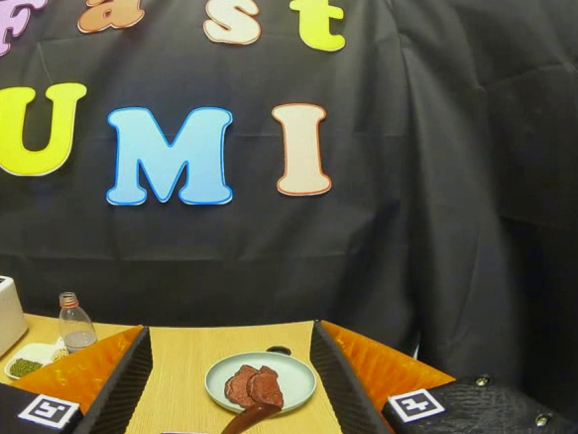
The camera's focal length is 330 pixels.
Question: In this picture, how far from the camera is point (80, 274)?
Answer: Point (80, 274) sits about 72.0 cm away.

Question: What's the spatial distance between the pale plate seen at (300, 382) and point (188, 346)?
Answer: About 26.8 cm apart.

Question: Can you tell how far point (260, 268) is from the camera?
Answer: About 85.7 cm from the camera.

Question: Along the viewing direction, how far away is the pale plate seen at (300, 382)?
Answer: Approximately 48.5 cm.

Question: Measure the straight-line distance from point (491, 121) to point (80, 274).
Answer: Just about 118.3 cm.

Question: Looking at this photo, what's the depth of point (470, 262)?
Answer: Looks like 69.3 cm.

Question: Please compute the straight-line distance between point (480, 183) and point (260, 268).
Answer: Estimated: 63.7 cm.

